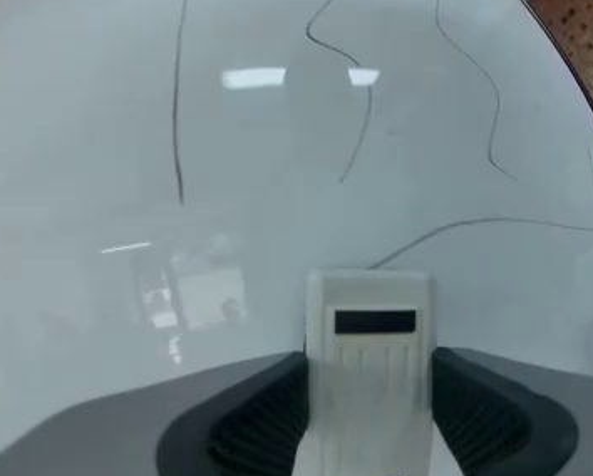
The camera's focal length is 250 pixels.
From the lens, the white eraser at <366, 384> is about nine centimetres away.
From the look of it, point <449, 331> is thirteen centimetres from the camera.
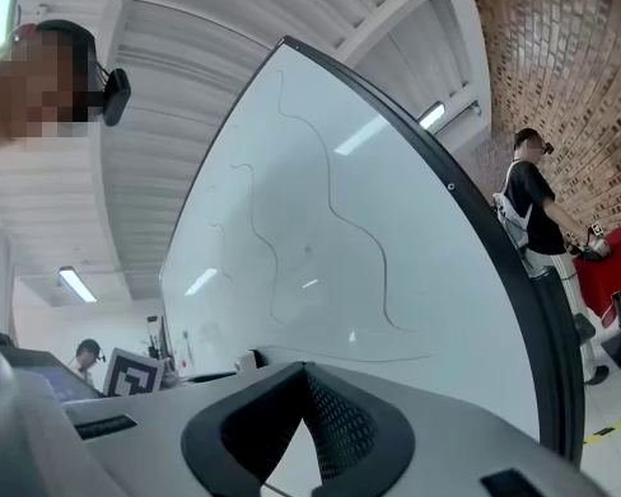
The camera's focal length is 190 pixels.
From the lens, point <368, 380> is about eight centimetres away.
From the look of it, point <234, 239> is thirty-five centimetres from the camera.
